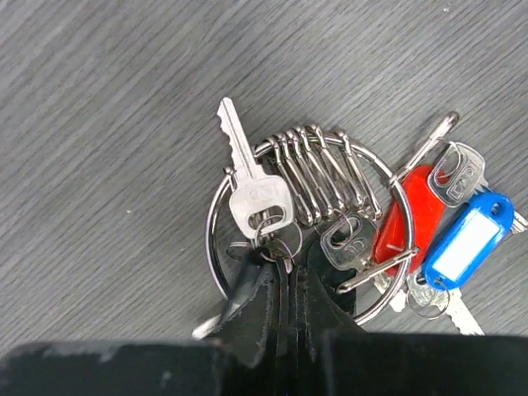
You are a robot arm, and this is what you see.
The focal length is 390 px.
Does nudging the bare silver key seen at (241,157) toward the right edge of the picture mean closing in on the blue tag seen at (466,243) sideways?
yes
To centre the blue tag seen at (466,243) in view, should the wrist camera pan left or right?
right
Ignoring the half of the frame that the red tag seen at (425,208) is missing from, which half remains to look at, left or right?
right
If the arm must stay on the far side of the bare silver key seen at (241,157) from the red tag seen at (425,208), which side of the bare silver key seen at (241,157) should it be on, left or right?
left
